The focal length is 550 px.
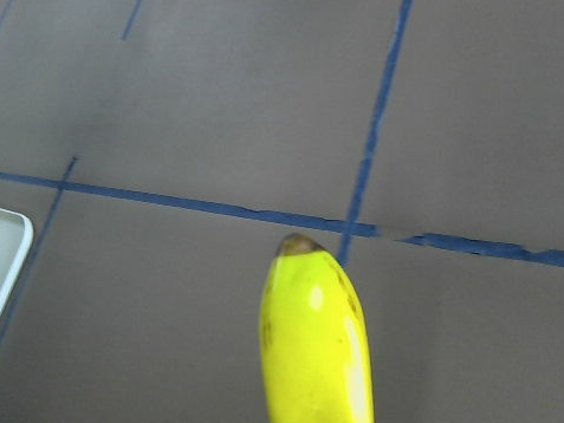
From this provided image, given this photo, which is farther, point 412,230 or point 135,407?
point 135,407

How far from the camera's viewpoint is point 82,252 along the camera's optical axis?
1.956ft

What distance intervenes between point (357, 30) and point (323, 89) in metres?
0.063

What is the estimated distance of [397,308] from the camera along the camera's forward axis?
0.381m

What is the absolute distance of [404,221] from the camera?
401 mm

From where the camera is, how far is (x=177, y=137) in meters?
0.578

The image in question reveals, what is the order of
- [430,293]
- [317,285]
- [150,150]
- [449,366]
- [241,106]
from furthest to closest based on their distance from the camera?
[150,150] → [241,106] → [430,293] → [449,366] → [317,285]

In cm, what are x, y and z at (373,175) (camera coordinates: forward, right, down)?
(42.9, 7.1, -2.8)

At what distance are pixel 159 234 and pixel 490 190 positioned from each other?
12.32 inches

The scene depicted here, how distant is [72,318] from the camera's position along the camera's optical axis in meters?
0.565

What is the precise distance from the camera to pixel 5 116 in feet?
2.685

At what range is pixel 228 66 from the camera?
0.572 meters

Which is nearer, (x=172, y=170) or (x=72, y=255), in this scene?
(x=172, y=170)

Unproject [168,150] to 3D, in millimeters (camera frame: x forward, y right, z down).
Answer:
(578, -121, -65)

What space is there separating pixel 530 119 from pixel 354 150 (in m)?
0.133

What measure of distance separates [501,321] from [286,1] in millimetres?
382

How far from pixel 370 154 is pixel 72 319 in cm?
35.0

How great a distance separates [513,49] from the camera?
0.401 metres

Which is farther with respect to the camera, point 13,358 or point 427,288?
point 13,358

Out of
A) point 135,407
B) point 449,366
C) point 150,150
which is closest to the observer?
point 449,366

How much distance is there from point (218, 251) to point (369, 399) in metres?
0.357

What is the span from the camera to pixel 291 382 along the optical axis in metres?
0.139

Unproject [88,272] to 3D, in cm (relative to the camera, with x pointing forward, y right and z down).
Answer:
(57.9, -20.5, 6.4)
